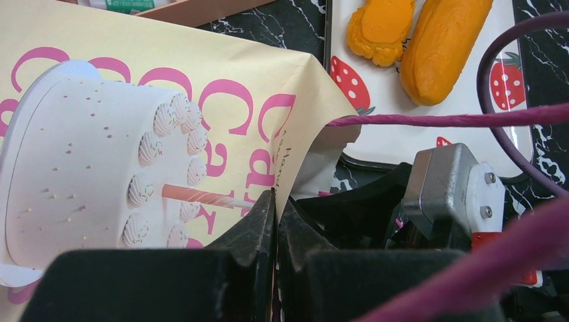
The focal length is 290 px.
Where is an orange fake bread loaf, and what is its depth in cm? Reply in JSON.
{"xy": [451, 20], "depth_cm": 31.0}
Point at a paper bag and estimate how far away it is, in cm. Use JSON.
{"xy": [262, 87], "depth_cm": 19.0}
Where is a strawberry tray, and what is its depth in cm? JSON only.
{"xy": [388, 144], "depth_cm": 32.1}
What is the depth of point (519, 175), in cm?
34.6
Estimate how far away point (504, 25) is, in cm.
39.3
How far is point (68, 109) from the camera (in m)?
0.118
